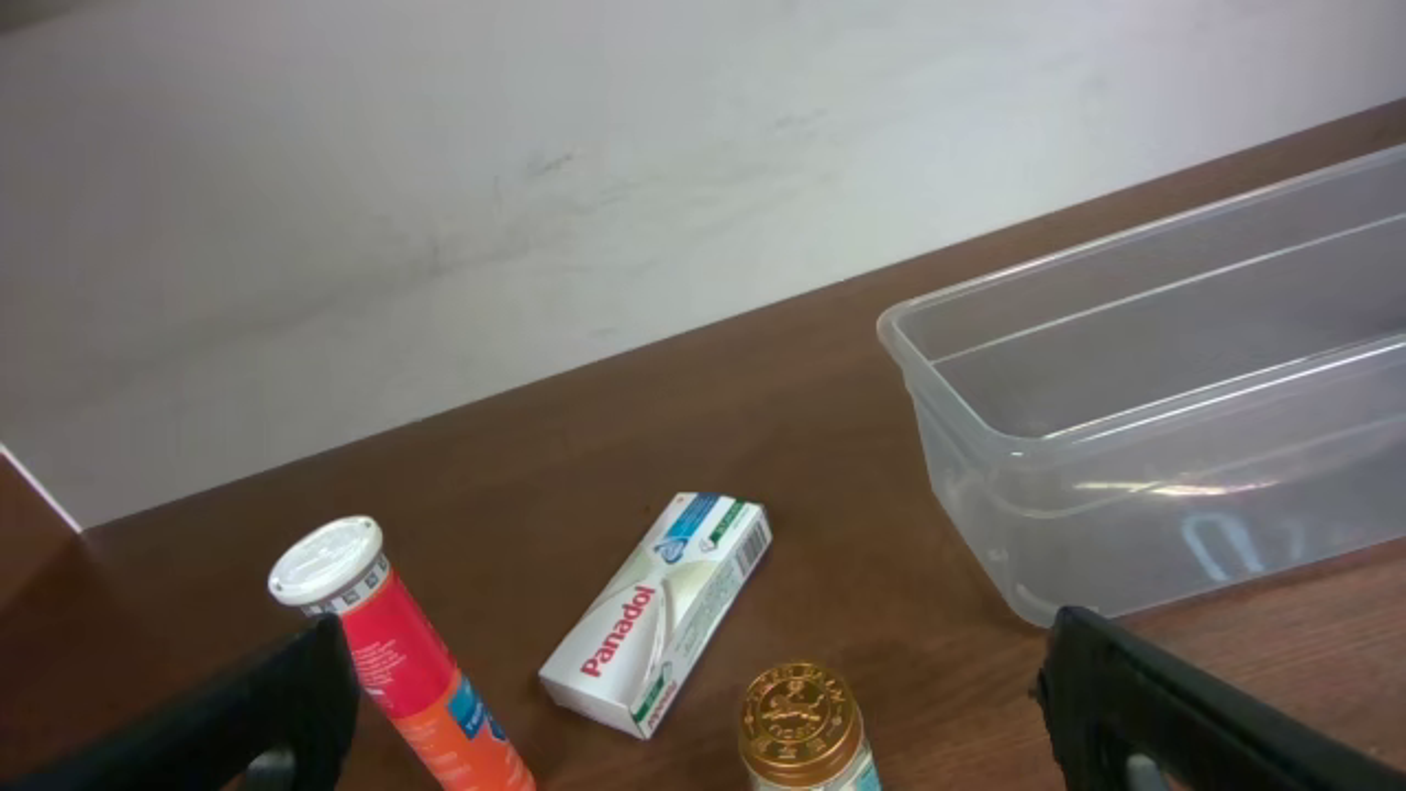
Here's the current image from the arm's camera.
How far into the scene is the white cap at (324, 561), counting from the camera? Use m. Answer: Depth: 0.202 meters.
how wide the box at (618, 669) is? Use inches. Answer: roughly 2.0 inches
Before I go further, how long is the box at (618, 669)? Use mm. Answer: Somewhere around 118 millimeters.
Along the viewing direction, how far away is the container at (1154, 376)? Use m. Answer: Around 0.356 meters.
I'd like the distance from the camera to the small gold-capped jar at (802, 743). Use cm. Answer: Its depth is about 20.7 centimeters.
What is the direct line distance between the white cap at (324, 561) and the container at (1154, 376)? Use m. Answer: The distance is about 0.373 meters.
